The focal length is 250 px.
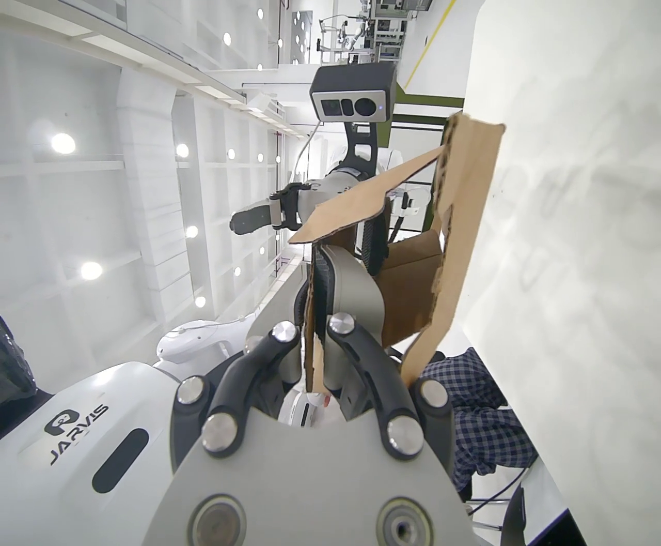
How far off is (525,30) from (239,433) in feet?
1.674

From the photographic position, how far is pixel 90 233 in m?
3.364

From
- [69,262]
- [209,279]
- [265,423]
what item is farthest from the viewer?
[209,279]

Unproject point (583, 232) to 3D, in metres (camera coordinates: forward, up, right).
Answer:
(0.214, 0.028, 0.247)

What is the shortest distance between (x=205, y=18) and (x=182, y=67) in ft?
5.820

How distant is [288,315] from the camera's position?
0.095 meters

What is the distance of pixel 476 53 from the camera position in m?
0.434

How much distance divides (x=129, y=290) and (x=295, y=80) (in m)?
4.902

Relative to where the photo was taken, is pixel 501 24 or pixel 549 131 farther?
pixel 501 24

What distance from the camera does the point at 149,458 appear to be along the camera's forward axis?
0.851 ft

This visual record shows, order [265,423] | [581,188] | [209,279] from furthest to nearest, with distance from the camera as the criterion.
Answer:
[209,279] → [581,188] → [265,423]

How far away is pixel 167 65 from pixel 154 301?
362.3 centimetres

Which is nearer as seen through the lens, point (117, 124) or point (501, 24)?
point (501, 24)

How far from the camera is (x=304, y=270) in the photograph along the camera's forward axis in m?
0.115

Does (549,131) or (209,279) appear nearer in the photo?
(549,131)

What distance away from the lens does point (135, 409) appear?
282mm

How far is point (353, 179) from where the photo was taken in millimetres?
253

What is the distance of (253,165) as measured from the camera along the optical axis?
20.153ft

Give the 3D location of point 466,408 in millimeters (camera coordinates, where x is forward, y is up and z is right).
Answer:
(655, -403, 398)

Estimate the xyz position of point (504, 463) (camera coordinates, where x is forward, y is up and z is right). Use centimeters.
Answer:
(54.4, -48.6, 44.1)

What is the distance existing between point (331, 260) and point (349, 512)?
0.078m

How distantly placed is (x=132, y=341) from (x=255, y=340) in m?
5.170

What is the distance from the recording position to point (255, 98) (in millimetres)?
4956
